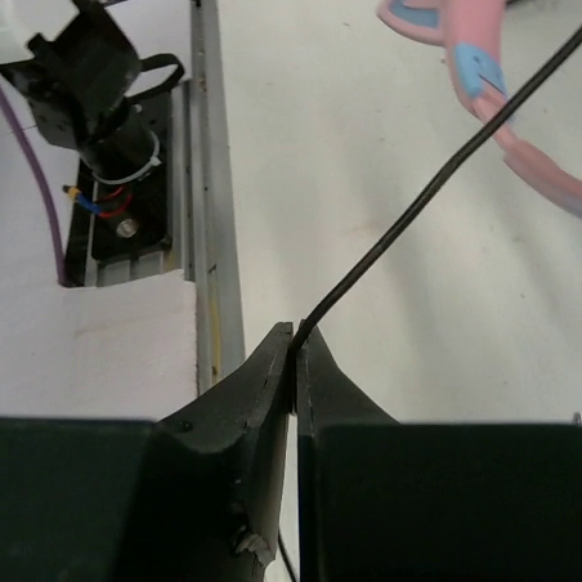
> What's the sideways correction so the jaws line up with the headphones located at (447, 5) in inches?
2.1 inches to the right.
> Determine if the end effector, advanced 10 inches along its pointing direction, would still be short of the headphones located at (447, 5). Yes or no?
No.
